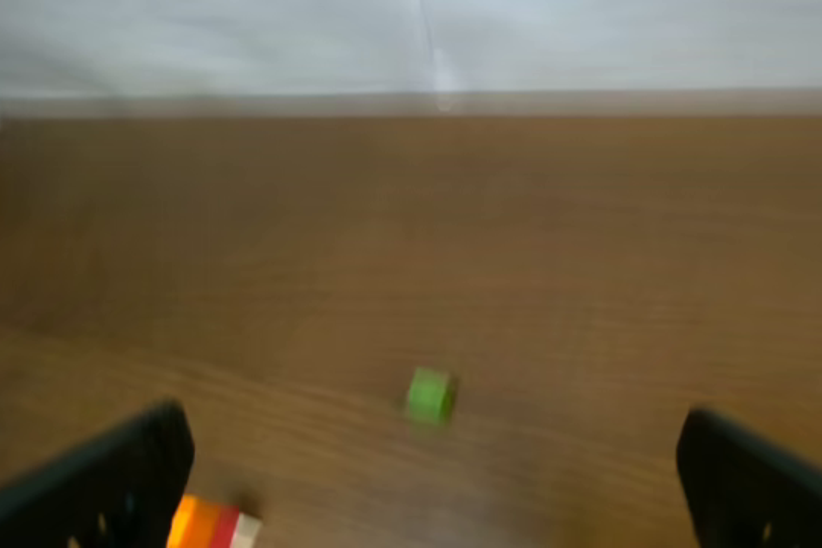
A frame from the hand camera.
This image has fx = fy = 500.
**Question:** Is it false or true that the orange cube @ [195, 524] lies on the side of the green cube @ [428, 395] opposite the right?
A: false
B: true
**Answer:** B

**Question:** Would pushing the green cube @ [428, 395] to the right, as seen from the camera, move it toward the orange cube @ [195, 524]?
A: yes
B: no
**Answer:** B

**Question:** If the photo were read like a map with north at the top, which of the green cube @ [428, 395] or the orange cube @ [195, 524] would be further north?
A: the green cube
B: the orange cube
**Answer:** A

